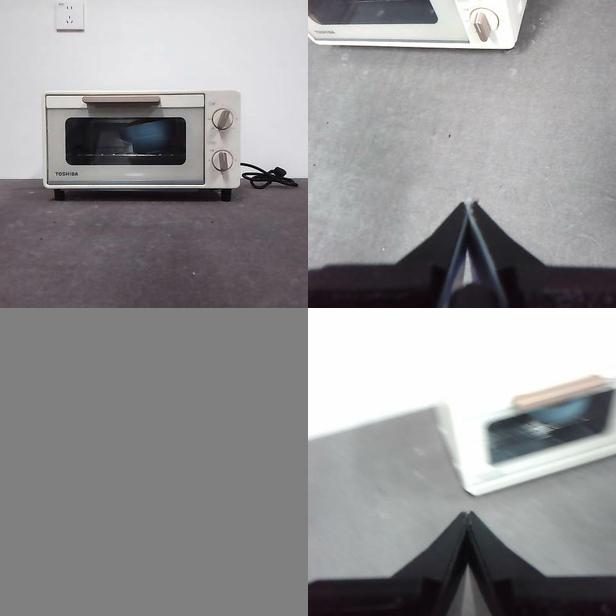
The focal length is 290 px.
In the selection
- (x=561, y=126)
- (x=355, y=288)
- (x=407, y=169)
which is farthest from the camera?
(x=407, y=169)

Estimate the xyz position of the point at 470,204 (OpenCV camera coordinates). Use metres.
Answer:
(0.010, 0.063, 0.363)

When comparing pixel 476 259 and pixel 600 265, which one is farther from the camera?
pixel 600 265

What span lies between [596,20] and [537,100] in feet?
0.49

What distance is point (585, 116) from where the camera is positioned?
0.36 m

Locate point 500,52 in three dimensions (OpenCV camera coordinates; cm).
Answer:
(5.9, -15.5, 43.9)

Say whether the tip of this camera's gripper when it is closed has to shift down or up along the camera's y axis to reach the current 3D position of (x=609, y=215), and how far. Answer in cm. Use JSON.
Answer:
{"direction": "down", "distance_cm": 4.1}

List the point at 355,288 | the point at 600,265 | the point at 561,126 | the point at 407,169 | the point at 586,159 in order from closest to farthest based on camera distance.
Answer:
the point at 355,288 → the point at 600,265 → the point at 586,159 → the point at 561,126 → the point at 407,169

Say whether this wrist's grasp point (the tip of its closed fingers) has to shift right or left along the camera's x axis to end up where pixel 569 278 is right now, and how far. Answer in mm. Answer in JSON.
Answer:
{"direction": "right", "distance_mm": 17}

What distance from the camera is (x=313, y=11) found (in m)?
0.46

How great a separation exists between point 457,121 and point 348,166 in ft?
0.58

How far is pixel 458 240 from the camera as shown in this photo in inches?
3.64

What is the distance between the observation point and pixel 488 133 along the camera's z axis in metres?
0.39

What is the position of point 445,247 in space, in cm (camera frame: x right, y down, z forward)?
(-0.5, 2.8, 8.8)

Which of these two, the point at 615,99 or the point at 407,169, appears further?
the point at 407,169

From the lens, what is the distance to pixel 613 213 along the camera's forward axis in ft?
1.02

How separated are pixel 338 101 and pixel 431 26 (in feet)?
0.69

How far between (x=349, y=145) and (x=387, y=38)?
0.18 m

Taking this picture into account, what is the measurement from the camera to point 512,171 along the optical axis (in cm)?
36.4

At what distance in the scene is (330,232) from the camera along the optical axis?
1.329 feet

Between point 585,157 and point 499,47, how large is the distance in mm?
190

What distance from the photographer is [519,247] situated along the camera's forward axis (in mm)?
90

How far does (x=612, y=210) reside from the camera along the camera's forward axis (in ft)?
1.03

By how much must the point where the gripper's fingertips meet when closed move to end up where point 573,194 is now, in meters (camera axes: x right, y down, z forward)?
(0.126, 0.021, 0.198)

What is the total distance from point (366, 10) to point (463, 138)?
0.23 meters

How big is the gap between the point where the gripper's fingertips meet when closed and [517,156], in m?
0.25

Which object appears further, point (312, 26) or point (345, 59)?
point (345, 59)
